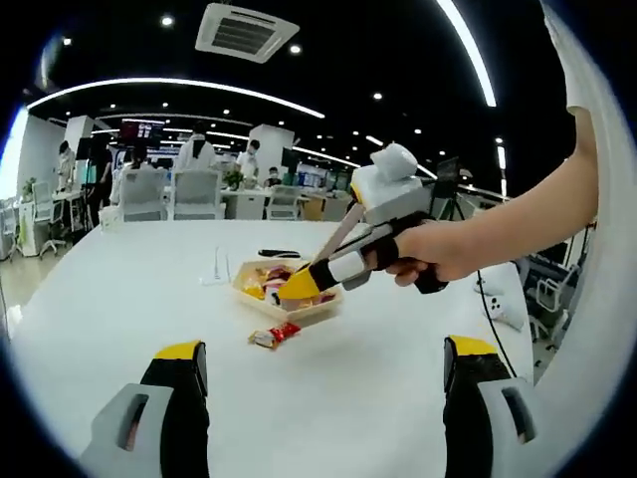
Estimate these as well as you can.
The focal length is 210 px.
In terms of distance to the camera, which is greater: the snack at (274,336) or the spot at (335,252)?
In terms of distance to the camera, between the snack at (274,336) and the spot at (335,252) the larger belongs to the snack at (274,336).
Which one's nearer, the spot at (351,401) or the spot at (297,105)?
Of the spot at (351,401) and the spot at (297,105), nearest the camera position is the spot at (351,401).
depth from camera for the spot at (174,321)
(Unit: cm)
From where the picture was taken, the spot at (174,321) is about 24.3 cm away.
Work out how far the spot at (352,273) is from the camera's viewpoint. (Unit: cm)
The spot at (352,273) appears at a camera distance of 19.1 cm.
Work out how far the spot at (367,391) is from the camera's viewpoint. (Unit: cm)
Along the camera's viewing axis, the spot at (367,391) is 19.9 cm out.
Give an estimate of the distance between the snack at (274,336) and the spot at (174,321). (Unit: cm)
The distance of the snack at (274,336) from the spot at (174,321) is about 15.6 cm.
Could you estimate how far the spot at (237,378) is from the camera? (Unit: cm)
The estimated depth of the spot at (237,378) from the camera is 18.8 cm.
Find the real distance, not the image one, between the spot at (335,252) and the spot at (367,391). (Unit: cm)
A string stretched from the spot at (335,252) to the spot at (367,391) would measure 17.0 cm.
